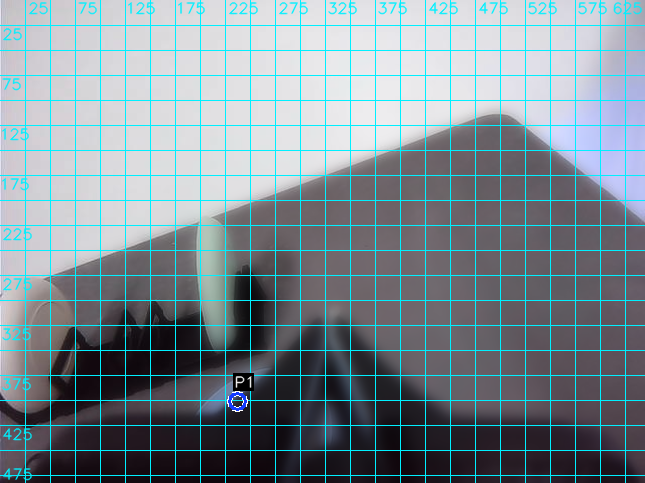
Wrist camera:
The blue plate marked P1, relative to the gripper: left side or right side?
left
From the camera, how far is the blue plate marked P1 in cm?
8
